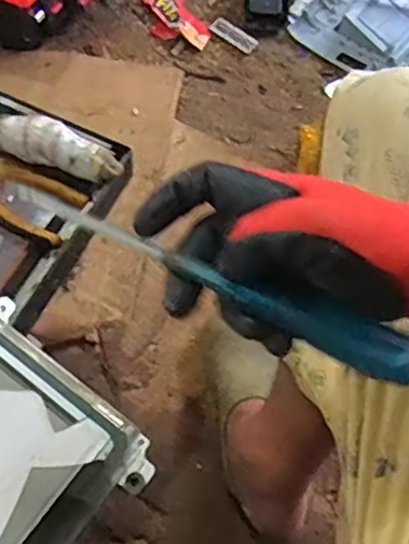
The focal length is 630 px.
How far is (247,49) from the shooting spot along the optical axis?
1.043 metres

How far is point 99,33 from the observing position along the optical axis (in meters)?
1.051

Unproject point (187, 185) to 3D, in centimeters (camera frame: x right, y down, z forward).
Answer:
(-1.0, -4.8, 34.7)

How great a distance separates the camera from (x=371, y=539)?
15.74 inches

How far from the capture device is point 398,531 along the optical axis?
1.262ft

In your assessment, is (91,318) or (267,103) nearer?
(91,318)

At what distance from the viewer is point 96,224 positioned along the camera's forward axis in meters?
0.357

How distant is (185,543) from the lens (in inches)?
28.80

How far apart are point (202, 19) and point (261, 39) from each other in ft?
0.367

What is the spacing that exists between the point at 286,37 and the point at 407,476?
84.5 centimetres

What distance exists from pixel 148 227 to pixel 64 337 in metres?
0.497

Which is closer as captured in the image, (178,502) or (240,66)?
(178,502)

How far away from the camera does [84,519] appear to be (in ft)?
1.291

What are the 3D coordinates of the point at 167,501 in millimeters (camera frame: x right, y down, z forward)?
(-42, 258, 746)

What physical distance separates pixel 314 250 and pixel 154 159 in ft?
2.126

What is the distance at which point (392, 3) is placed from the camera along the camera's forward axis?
101.0 centimetres

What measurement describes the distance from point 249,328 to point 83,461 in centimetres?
14.3

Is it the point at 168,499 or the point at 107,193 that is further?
the point at 168,499

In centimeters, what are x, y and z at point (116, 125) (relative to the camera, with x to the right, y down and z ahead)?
(-13.4, -22.3, 94.2)

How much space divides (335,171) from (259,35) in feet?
2.261

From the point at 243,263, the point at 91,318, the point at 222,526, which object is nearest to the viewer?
the point at 243,263

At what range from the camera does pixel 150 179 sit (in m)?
0.907

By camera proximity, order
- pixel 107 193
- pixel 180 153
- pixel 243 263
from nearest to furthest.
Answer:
pixel 243 263
pixel 107 193
pixel 180 153
